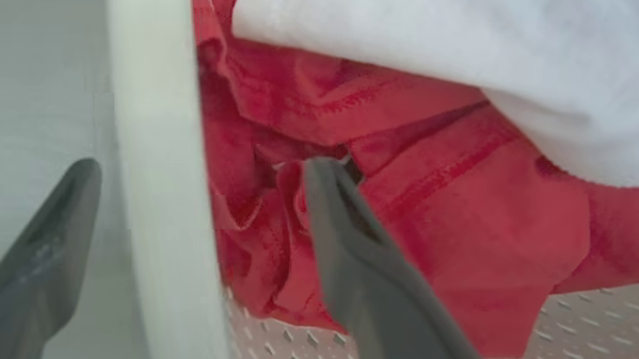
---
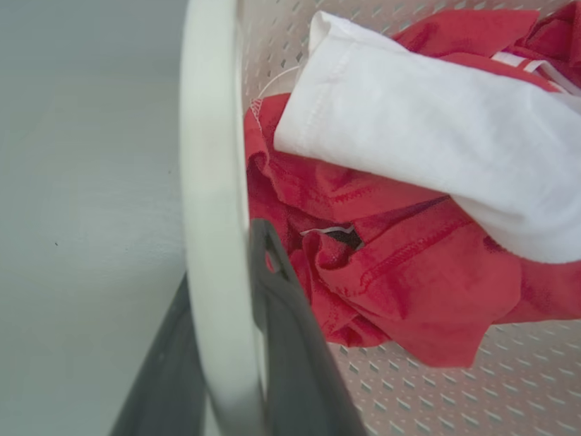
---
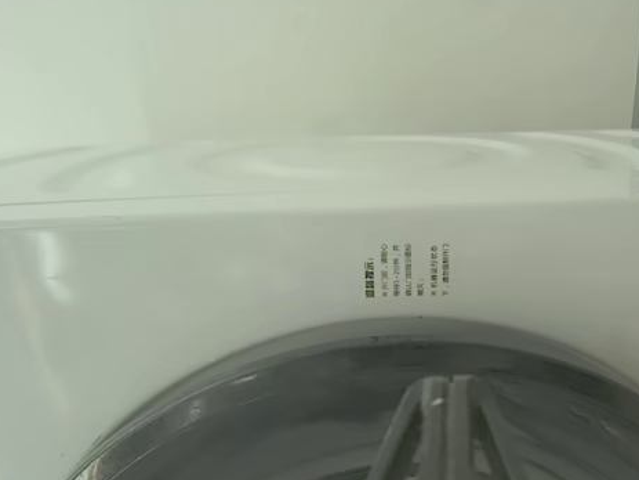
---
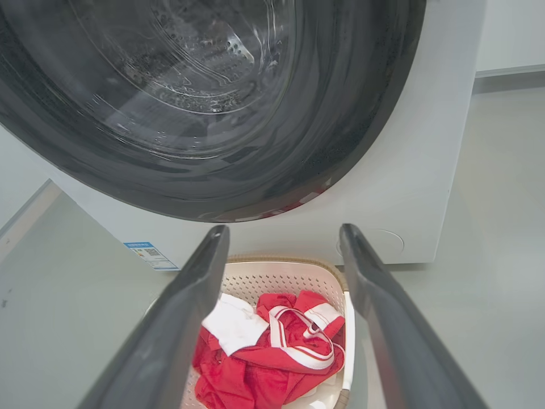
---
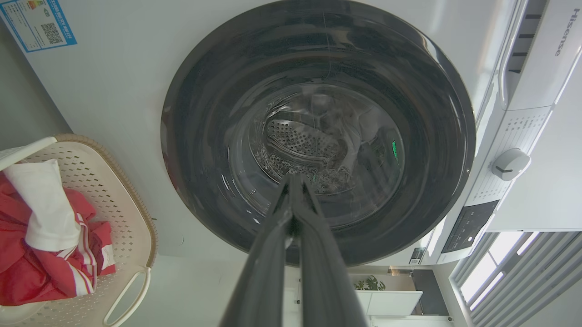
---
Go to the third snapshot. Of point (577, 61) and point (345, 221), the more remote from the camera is point (577, 61).
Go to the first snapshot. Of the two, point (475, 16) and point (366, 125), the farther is point (366, 125).
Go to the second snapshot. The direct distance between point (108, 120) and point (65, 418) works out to 19.6 centimeters.
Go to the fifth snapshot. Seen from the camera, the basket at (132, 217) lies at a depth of 42.8 centimeters.
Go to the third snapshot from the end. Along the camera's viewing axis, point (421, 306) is 39.0 centimeters out.
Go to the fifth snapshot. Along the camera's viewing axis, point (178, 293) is 77.5 centimeters out.
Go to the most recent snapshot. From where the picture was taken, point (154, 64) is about 31.6 centimeters away.
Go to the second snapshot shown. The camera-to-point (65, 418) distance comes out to 19.9 centimeters.
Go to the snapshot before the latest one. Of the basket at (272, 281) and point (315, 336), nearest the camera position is point (315, 336).
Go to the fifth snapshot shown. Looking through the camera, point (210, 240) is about 55.0 centimeters away.
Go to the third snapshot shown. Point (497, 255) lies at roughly 38.3 centimeters from the camera.
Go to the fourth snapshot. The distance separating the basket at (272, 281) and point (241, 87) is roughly 30.3 centimeters.
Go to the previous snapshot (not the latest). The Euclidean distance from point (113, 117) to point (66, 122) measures 5.9 centimeters.
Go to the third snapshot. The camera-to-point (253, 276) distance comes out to 39.6 centimeters.
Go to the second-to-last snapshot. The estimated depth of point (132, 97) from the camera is 38.8 centimeters.
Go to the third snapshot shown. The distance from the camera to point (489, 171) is 47.7 centimeters.
